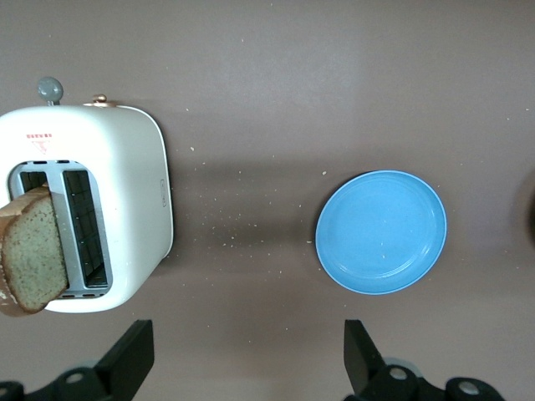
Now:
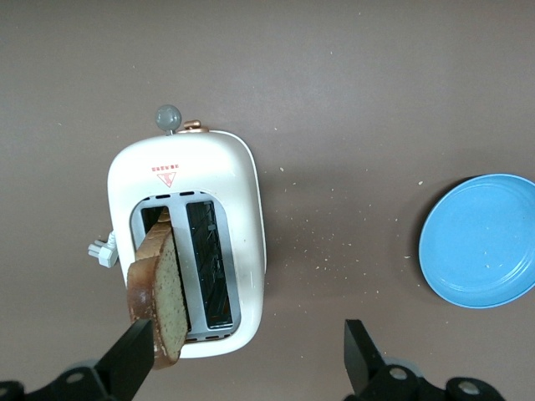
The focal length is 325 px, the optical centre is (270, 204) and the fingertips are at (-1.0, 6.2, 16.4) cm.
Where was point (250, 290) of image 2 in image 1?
[122, 255]
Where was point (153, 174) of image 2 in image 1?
[28, 140]
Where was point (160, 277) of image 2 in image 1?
[18, 234]
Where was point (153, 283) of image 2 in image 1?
[3, 237]
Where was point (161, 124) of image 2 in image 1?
[42, 94]
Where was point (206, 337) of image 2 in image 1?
[83, 295]
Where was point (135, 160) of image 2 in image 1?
[10, 126]
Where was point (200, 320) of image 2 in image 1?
[77, 279]
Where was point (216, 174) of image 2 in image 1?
[88, 146]
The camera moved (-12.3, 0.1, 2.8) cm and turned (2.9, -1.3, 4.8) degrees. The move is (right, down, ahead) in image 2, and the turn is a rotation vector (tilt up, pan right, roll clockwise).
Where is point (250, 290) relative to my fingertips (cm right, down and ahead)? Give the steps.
Match in image 1: (122, 255)
Lens distortion: small
Corrected for the turn = (122, 255) rotated by (-2.9, 1.3, -4.8) degrees = (135, 283)
Disparity in x = 135 - 250 = -115 px
Pixels from centre = 135 - 270 = -135 px
Depth = (focal length × move right - pixels from centre × move ahead) / disparity = (325 × (-12.3) - (-135) × 2.8) / (-115) = (-3997.5 - (-378)) / (-115) = -3619.5 / (-115) = 31.5 cm
Right of the camera = (x - centre x) × depth / focal length = (250 - 270) × 31.5 / 325 = -1.9 cm
Down from the camera = (y - centre y) × depth / focal length = (290 - 204) × 31.5 / 325 = 8.3 cm
Offset = (right, down, depth) - fingertips = (-1.9, 8.3, 31.5) - (-1.0, 6.2, 16.4) = (-0.9, 2.1, 15.1) cm
Is that point where the fingertips would close? no
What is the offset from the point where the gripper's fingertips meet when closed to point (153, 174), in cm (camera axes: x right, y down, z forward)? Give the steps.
Match in image 1: (28, 140)
Lens distortion: small
Corrected for the turn = (28, 140) rotated by (-2.9, 1.3, -4.8) degrees = (37, 177)
Disparity in x = 37 - 153 = -116 px
Pixels from centre = 37 - 270 = -233 px
Depth = (focal length × move right - pixels from centre × move ahead) / disparity = (325 × (-12.3) - (-233) × 2.8) / (-116) = (-3997.5 - (-652.4)) / (-116) = -3345.1 / (-116) = 28.8 cm
Right of the camera = (x - centre x) × depth / focal length = (153 - 270) × 28.8 / 325 = -10.4 cm
Down from the camera = (y - centre y) × depth / focal length = (174 - 204) × 28.8 / 325 = -2.7 cm
Offset = (right, down, depth) - fingertips = (-10.4, -2.7, 28.8) - (-1.0, 6.2, 16.4) = (-9.4, -8.9, 12.4) cm
Is that point where the fingertips would close? no
